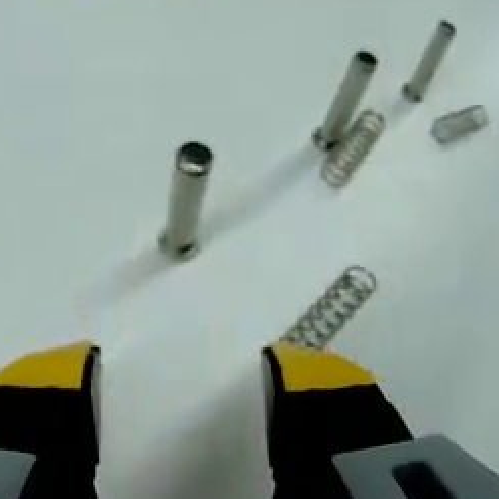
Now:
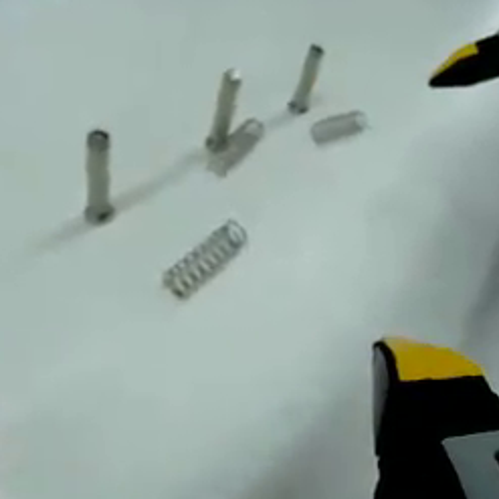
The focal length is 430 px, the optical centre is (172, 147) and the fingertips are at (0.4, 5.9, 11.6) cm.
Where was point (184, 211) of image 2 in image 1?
[294, 240]
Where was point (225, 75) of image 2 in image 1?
[357, 55]
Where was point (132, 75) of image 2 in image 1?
[210, 40]
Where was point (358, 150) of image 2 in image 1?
[480, 155]
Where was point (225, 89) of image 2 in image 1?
[353, 71]
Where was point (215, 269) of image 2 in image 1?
[342, 322]
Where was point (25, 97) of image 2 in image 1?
[71, 66]
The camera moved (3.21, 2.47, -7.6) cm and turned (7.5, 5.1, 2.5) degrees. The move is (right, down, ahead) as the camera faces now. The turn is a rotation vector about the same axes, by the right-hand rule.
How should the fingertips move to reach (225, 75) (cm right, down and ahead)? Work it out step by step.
Match in image 1: (357, 55)
Lens distortion: too large to triangulate
Depth ≈ 26.1 cm
Right of the camera = (x - centre x) * depth / focal length = (225 - 172) * 26.1 / 430 = 3.2 cm
Down from the camera = (y - centre y) * depth / focal length = (75 - 147) * 26.1 / 430 = -4.4 cm
Offset = (right, down, depth) - fingertips = (3.2, -4.4, 26.1) - (0.4, 5.9, 11.6) = (2.8, -10.3, 14.5) cm
Between the fingers? no
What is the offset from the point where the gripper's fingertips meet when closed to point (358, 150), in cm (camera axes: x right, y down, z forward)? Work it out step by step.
Match in image 1: (480, 155)
Lens distortion: too large to triangulate
Depth ≈ 31.4 cm
Right of the camera ≈ 14.5 cm
Down from the camera ≈ 0.2 cm
Offset = (right, down, depth) - fingertips = (14.5, 0.2, 31.4) - (0.4, 5.9, 11.6) = (14.1, -5.7, 19.8) cm
Between the fingers? no
